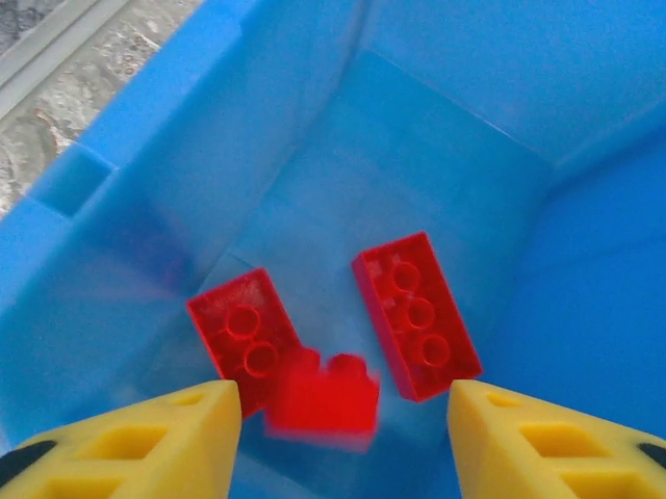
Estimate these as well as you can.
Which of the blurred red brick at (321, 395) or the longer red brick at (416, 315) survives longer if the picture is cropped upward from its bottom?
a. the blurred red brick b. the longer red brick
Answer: b
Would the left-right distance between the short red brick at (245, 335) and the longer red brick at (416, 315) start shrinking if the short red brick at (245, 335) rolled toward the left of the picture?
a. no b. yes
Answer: a
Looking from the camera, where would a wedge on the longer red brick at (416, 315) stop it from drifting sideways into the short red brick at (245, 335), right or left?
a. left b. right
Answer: a
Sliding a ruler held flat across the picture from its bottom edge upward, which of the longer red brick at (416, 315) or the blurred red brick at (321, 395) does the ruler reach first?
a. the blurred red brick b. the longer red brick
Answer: a
